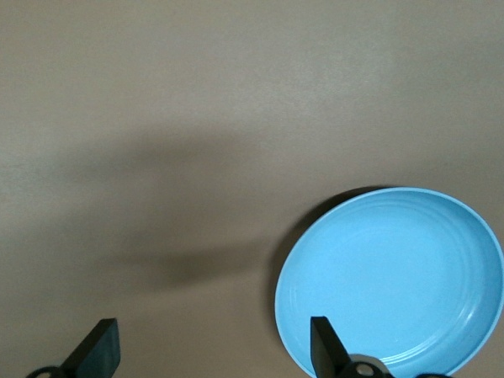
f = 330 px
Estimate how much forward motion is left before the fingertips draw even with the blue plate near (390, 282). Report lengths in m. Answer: 0.126 m.
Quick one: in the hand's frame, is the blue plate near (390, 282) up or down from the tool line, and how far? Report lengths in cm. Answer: Down: 2.7 cm.
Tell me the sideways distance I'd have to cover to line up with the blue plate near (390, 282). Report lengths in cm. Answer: Right: 15.2 cm.
